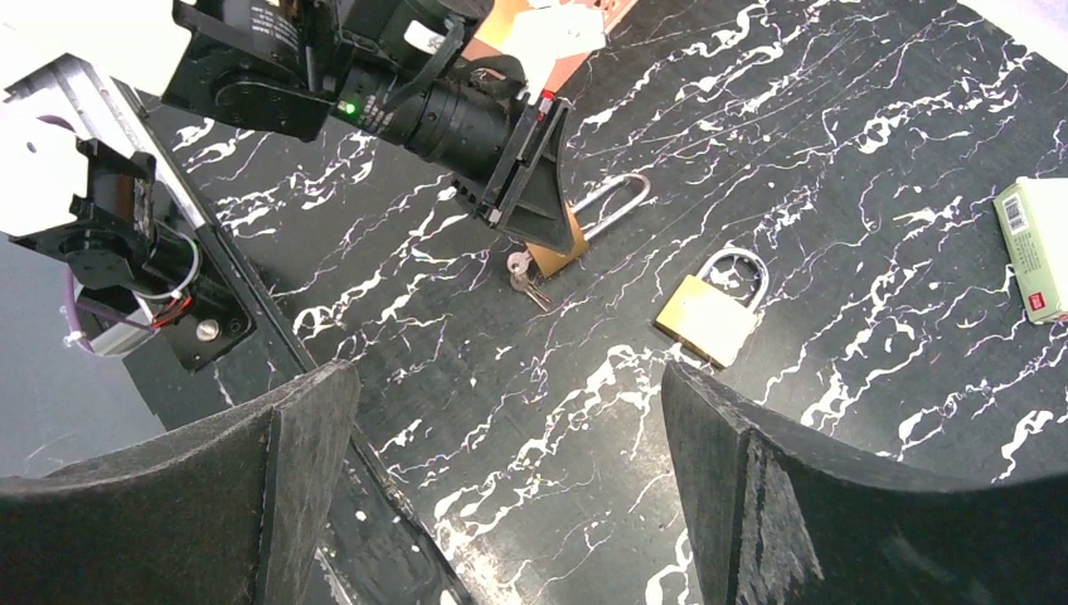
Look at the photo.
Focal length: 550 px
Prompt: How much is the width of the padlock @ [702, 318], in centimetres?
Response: 6.6 centimetres

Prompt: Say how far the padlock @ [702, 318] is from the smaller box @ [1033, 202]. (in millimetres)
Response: 280 millimetres

